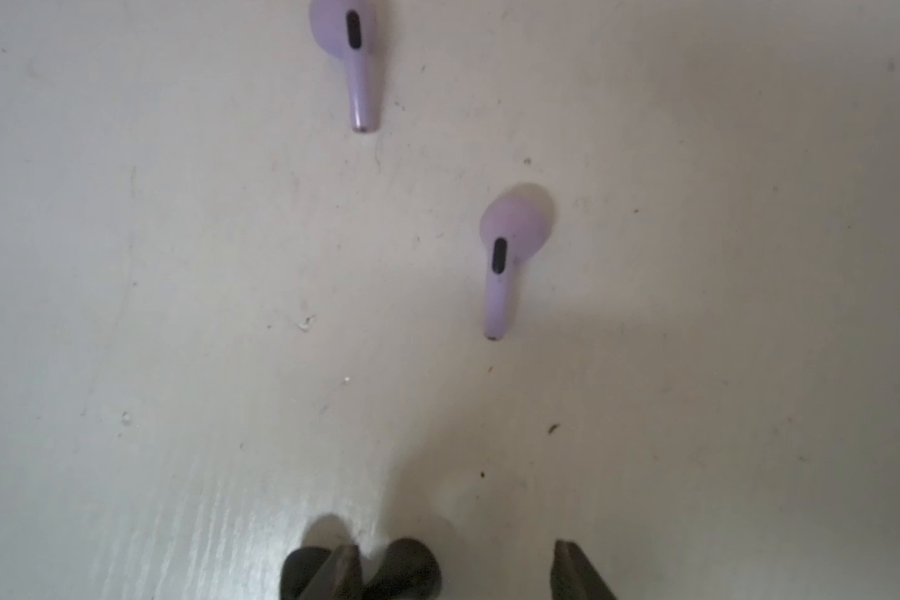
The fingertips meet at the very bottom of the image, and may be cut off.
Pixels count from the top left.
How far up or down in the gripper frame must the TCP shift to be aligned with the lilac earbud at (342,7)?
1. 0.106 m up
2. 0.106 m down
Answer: 1
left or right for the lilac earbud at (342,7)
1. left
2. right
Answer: 1
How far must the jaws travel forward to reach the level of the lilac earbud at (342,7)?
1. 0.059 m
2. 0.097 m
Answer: 1
